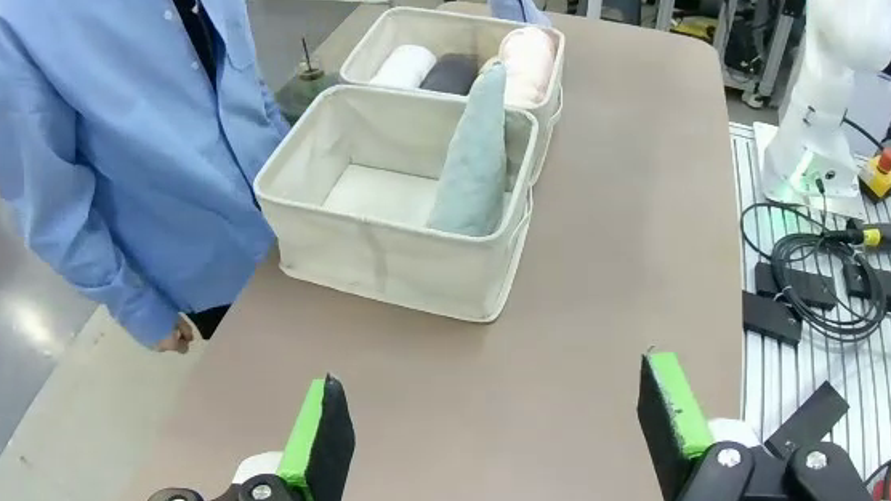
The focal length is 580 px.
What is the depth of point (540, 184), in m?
0.794
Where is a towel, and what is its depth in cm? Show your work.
Position in the image: (471, 186)
Edges: (450, 142), (505, 156)
Span in pixels = sqrt((505 - 450)**2 + (156 - 142)**2) = 57 px
Real span ~ 6.6 cm
Depth = focal length * real span / span in pixels = 580 * 6.6 / 57 = 67.2 cm
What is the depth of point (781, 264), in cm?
82.9
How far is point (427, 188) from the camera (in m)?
0.790
